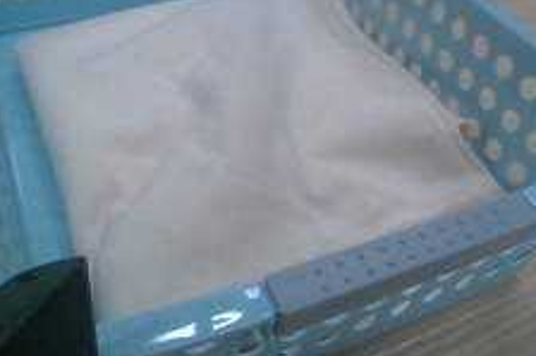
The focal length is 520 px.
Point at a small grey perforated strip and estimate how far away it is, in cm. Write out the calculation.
Location: (405, 254)
Edges: (395, 232), (415, 284)
Apparent size = sqrt((415 - 395)^2 + (284 - 232)^2) = 56 px
Real size: about 1.5 cm
Distance from the camera = focal length * real size / apparent size = 520 * 1.5 / 56 = 13.9 cm
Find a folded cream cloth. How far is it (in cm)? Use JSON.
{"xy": [250, 151], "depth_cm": 20.8}
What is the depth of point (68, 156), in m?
0.223
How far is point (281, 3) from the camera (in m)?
0.290
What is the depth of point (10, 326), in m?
0.068
